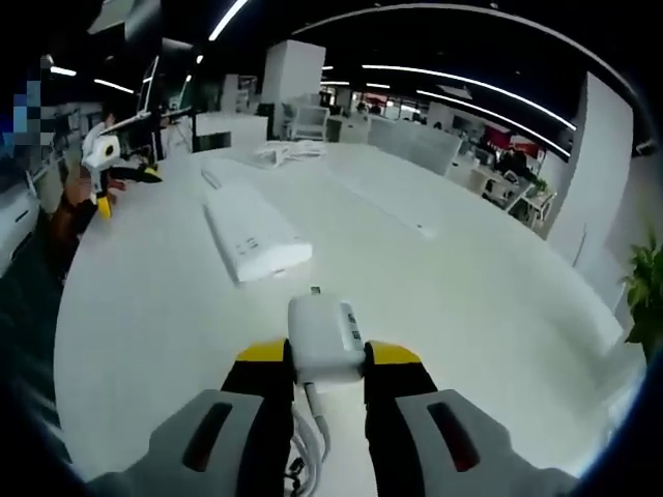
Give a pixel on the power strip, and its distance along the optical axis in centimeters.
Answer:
(254, 236), 23.6 centimeters

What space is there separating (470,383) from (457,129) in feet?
16.050

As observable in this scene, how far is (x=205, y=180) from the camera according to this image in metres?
0.426

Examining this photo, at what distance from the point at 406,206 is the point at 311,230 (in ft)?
0.820

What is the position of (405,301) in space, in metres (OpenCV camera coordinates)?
(0.083, 0.061, 0.229)

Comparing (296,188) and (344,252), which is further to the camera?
(296,188)

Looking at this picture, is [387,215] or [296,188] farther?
[296,188]

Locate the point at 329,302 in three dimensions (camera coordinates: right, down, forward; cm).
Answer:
(-0.1, 3.1, 12.0)

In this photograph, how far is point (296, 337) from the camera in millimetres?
100

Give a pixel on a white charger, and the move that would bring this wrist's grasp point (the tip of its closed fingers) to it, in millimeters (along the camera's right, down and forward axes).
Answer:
(324, 333), offset (-15, -13, -26)

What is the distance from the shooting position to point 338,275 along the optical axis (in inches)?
9.74

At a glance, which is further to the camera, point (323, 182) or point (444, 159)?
point (444, 159)

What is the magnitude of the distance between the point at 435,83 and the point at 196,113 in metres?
4.609

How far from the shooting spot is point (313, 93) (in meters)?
3.264

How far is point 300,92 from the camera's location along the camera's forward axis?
11.498 ft

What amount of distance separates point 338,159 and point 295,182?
29.9 cm

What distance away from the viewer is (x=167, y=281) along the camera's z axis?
7.57 inches

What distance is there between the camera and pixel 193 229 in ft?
0.902

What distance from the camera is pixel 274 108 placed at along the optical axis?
3.482m
